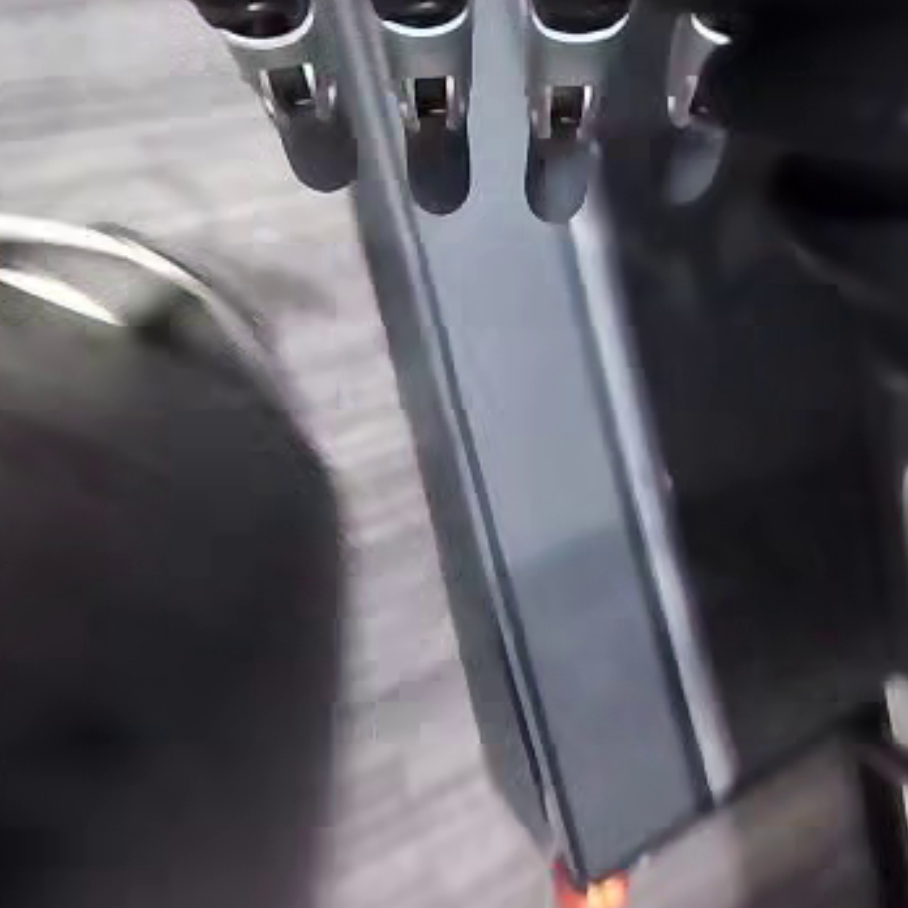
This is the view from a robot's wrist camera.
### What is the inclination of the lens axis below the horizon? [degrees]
73

